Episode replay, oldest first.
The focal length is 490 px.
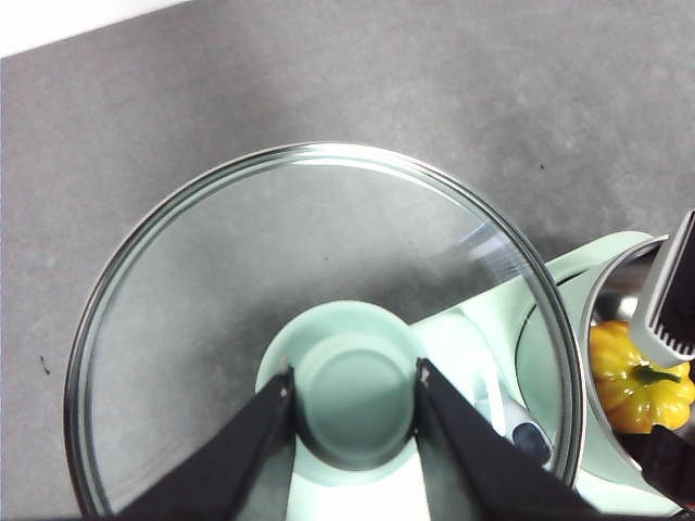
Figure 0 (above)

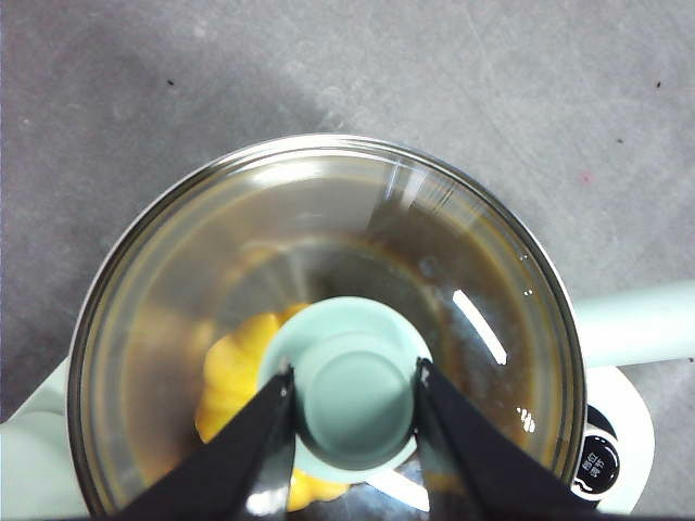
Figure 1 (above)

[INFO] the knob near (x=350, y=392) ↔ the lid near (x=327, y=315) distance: 2.1 centimetres
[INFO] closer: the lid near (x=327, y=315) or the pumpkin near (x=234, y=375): the lid
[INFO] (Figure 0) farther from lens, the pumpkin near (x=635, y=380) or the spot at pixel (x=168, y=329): the spot at pixel (x=168, y=329)
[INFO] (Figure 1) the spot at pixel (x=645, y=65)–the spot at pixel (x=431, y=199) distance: 27.5 centimetres
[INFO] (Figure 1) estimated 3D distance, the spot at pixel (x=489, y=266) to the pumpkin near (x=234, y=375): 9.5 centimetres
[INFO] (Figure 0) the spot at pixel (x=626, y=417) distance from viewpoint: 30.5 centimetres
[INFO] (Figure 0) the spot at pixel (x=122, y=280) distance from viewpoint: 14.8 centimetres
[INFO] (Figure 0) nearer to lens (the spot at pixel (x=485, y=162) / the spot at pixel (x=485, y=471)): the spot at pixel (x=485, y=471)
